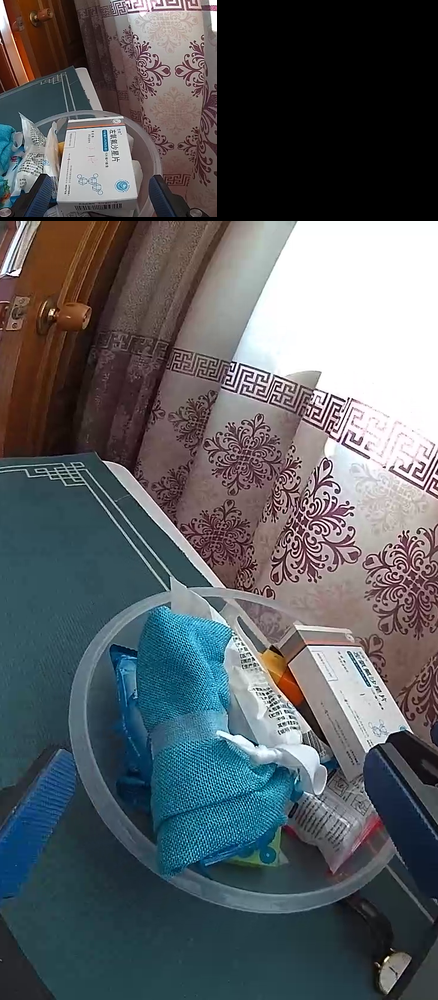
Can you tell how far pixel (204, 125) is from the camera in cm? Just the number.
12.8

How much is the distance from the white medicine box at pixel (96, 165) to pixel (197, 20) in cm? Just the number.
23.7

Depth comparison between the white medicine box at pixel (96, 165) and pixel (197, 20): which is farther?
pixel (197, 20)

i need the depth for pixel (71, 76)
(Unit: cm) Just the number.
51.3

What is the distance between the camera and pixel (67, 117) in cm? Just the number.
26.6

